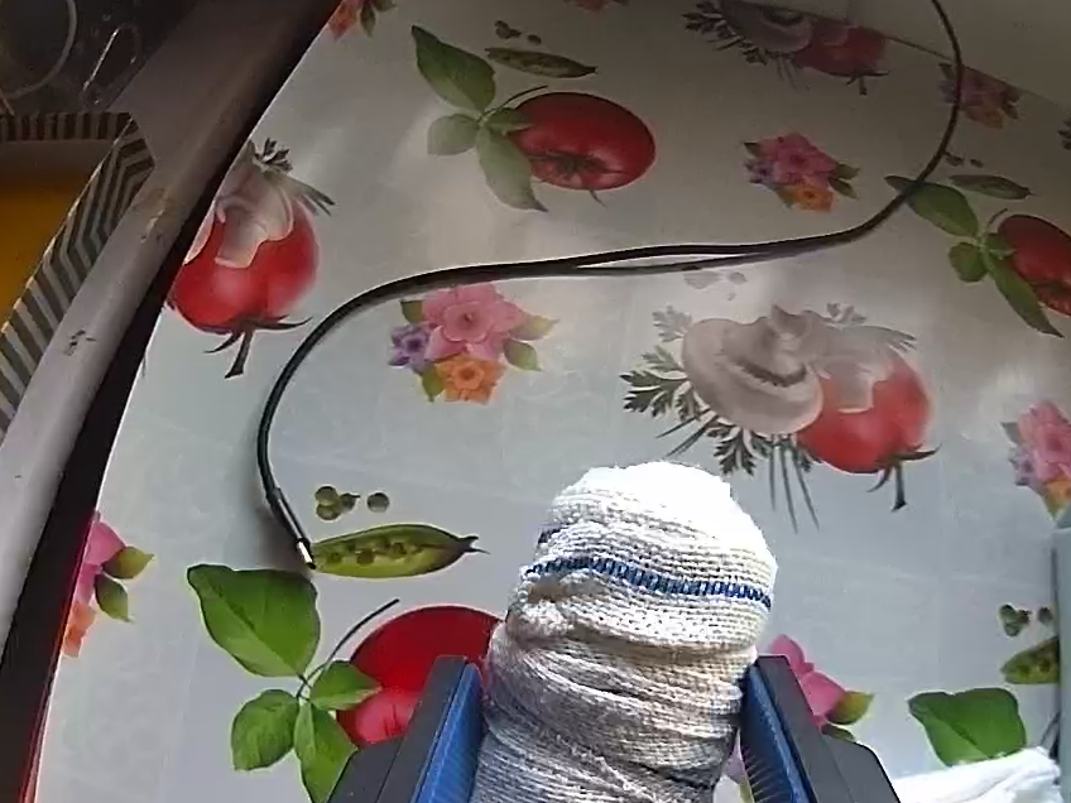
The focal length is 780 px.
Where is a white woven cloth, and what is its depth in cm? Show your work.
Pixel: (625, 639)
Edges: (485, 679), (732, 744)
Size in pixels = √((732 − 485)² + (744 − 679)²) = 255 px
Physical size ≈ 3.8 cm
Distance from the camera = focal length × physical size / size in pixels = 780 × 3.8 / 255 = 11.6 cm
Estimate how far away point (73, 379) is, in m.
0.269
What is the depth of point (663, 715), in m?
0.106
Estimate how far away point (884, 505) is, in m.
0.273
